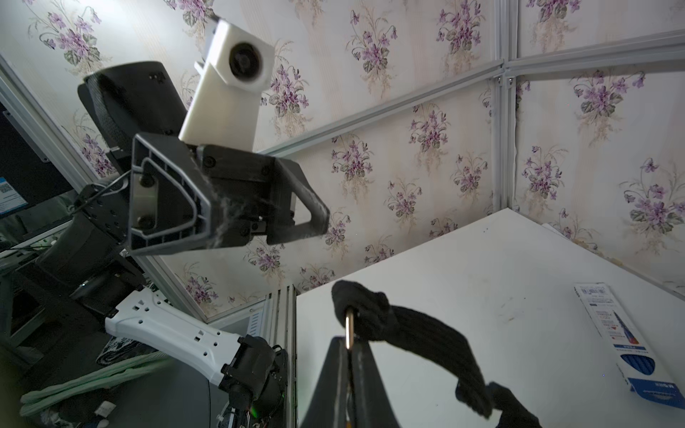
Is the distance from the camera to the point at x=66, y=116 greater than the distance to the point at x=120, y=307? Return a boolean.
True
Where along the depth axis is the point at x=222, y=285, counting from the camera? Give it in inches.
28.1 inches
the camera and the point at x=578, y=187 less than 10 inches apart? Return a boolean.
False
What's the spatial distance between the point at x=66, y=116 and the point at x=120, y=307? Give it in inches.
16.6 inches
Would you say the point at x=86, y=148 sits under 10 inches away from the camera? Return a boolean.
False
